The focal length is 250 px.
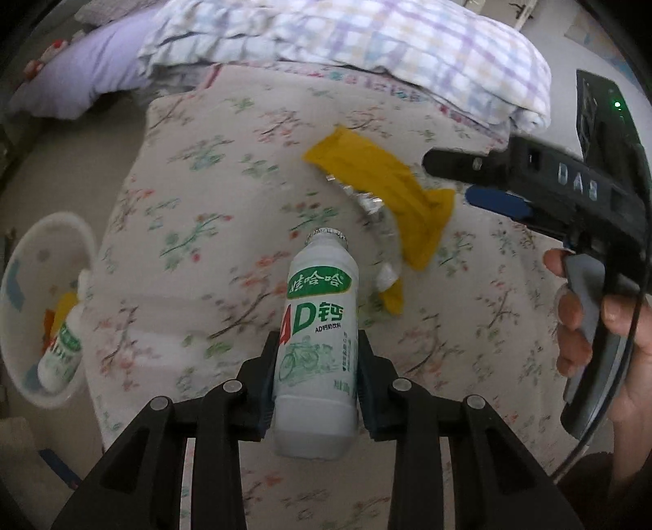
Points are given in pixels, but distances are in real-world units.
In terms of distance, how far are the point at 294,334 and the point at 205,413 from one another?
0.04 m

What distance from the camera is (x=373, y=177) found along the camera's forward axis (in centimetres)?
18.0

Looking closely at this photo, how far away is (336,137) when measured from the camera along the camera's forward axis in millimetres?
191

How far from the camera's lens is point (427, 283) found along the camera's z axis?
17.0 cm

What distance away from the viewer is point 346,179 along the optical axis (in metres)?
0.18

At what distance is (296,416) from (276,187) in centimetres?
15.3

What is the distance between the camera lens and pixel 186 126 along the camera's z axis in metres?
0.18

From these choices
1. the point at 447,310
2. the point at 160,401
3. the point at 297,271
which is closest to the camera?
the point at 160,401

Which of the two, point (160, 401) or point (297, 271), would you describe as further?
point (297, 271)

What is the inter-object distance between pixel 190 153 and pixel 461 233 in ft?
0.81

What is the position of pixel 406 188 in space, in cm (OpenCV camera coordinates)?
(7.0, -6.9, 18.2)

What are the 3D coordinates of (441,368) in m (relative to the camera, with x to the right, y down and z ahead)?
(0.085, 0.064, 0.149)

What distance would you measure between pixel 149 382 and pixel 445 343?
7.70 inches

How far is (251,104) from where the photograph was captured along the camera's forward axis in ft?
0.66

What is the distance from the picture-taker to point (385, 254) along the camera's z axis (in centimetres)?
17.2

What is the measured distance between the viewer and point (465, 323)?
164 mm

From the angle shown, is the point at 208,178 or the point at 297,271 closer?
the point at 297,271

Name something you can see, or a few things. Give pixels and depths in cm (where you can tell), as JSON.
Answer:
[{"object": "white bin", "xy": [61, 220]}, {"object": "purple pillow", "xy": [90, 61]}, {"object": "yellow wrapper", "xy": [379, 179], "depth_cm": 17.9}, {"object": "white scrap", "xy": [387, 277], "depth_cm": 16.5}, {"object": "flowered bed sheet", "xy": [196, 196], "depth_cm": 16.2}, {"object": "checked quilt", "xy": [367, 41]}]
